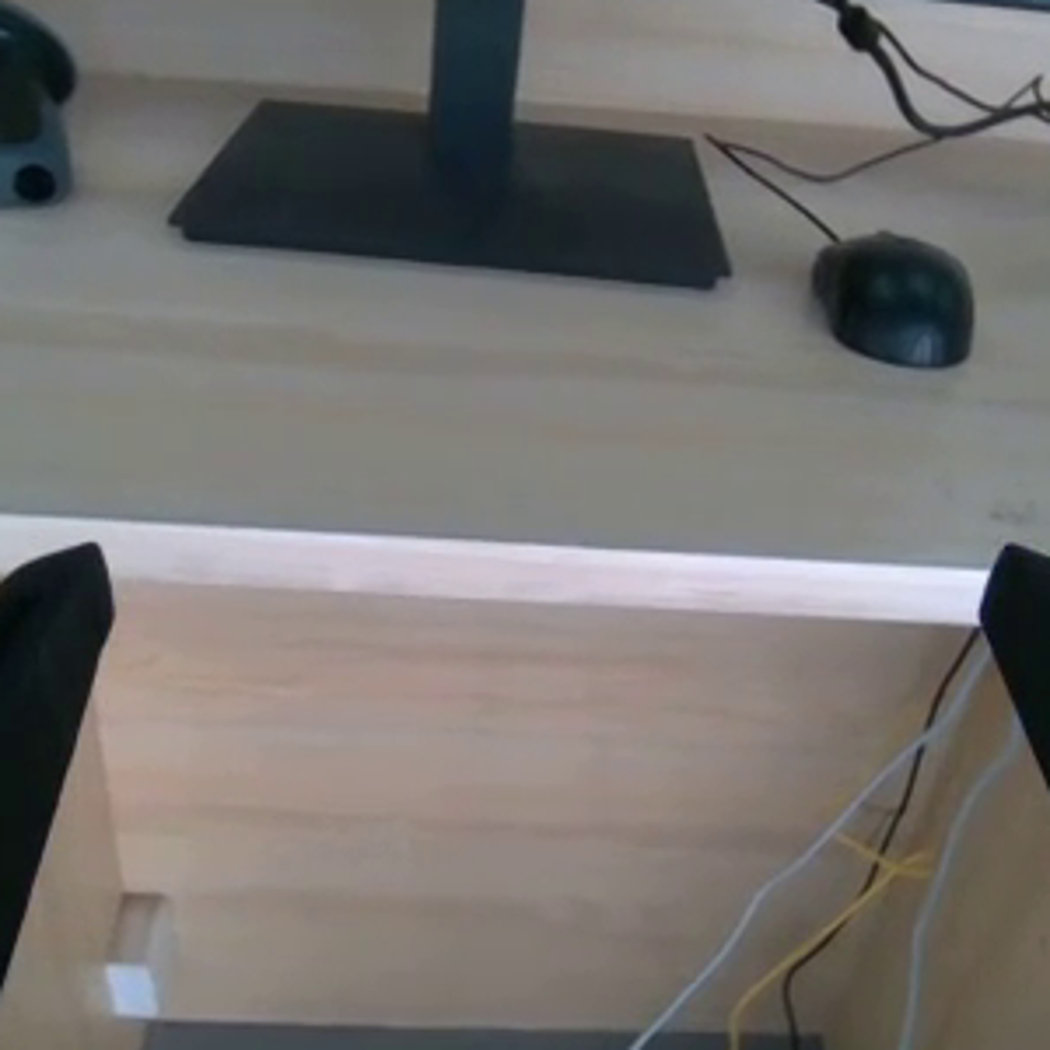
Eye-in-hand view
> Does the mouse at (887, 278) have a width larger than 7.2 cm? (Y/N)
N
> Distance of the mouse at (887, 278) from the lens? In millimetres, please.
approximately 413 mm
